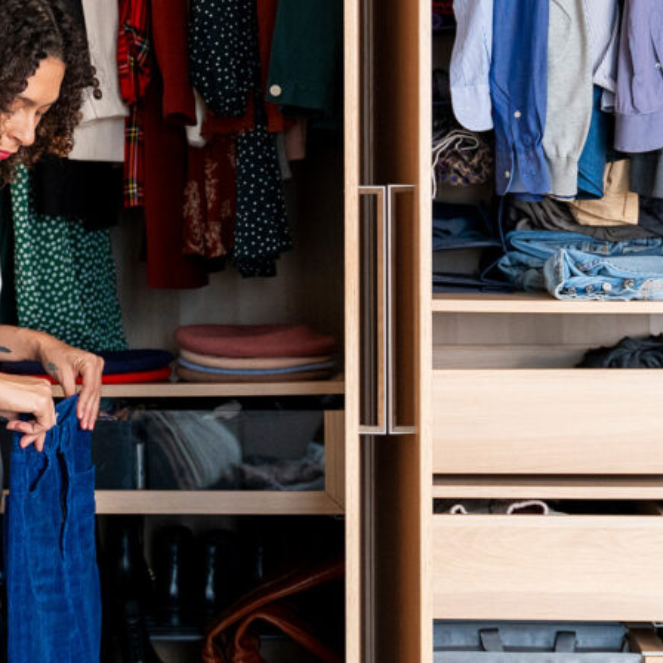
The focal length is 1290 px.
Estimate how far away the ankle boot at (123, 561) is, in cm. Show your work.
Opposite edges: (122, 516), (128, 614)
Actual span ≈ 19.6 cm
Span in the image = √((128 − 122)² + (614 − 516)²) = 98 px
Depth = focal length × actual span / span in the image = 1290 × 19.6 / 98 = 258.0 cm
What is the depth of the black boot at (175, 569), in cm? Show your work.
Opposite edges: (173, 524), (173, 626)
Actual span ≈ 20.5 cm
Span in the image = 626 − 524 = 102 px
Depth = focal length × actual span / span in the image = 1290 × 20.5 / 102 = 259.3 cm
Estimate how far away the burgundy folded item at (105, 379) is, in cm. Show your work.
Opposite edges: (7, 373), (172, 369)
Actual span ≈ 29.8 cm
Span in the image = √((172 − 7)² + (373 − 369)²) = 165 px
Depth = focal length × actual span / span in the image = 1290 × 29.8 / 165 = 233.0 cm
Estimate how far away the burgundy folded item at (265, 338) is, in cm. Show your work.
Opposite edges: (174, 340), (335, 340)
Actual span ≈ 29.6 cm
Span in the image = 335 − 174 = 161 px
Depth = focal length × actual span / span in the image = 1290 × 29.6 / 161 = 237.2 cm
